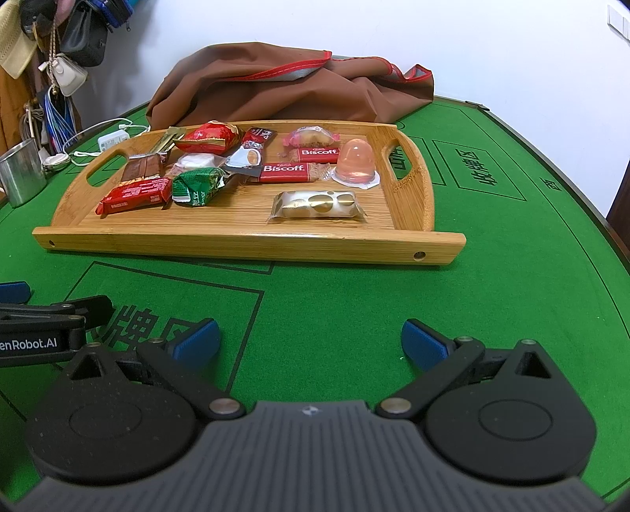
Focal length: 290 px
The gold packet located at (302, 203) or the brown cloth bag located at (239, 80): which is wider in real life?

the brown cloth bag

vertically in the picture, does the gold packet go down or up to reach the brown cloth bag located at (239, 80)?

up

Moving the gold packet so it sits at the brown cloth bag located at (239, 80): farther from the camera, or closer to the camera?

farther

